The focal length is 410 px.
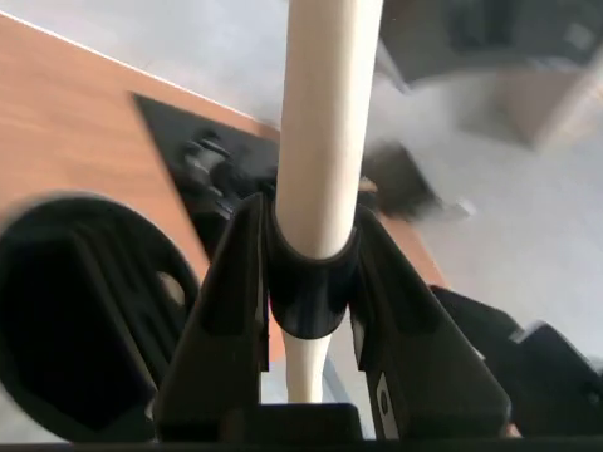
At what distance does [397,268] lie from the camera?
90 mm

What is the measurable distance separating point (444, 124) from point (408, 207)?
474 mm

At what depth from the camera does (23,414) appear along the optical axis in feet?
0.483

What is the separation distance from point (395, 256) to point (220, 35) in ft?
2.329

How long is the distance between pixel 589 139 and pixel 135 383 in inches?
83.35

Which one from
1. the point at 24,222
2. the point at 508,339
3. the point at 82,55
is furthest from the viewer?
the point at 82,55

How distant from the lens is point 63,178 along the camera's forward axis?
474 millimetres

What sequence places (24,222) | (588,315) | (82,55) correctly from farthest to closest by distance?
(588,315) > (82,55) > (24,222)

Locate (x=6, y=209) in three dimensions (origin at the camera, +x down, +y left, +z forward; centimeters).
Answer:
(-1.7, 29.6, 38.9)

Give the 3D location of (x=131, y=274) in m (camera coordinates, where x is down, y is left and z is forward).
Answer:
(0.028, 0.097, 0.227)

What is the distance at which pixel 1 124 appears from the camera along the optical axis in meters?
0.431

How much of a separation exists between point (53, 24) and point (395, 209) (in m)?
1.342

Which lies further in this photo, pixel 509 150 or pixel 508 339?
pixel 509 150

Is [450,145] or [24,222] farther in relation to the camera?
[450,145]

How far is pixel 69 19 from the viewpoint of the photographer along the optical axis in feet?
1.955

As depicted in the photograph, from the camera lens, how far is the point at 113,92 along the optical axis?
654mm

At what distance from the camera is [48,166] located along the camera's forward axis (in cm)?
46.4

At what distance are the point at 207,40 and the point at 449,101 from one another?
3.985ft

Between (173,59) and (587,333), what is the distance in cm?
192.6

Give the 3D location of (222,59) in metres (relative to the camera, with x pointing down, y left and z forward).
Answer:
(-0.306, 0.144, 0.744)

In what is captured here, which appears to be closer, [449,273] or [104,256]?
[104,256]

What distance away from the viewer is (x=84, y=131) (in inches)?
21.59

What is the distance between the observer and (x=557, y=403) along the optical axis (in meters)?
0.208
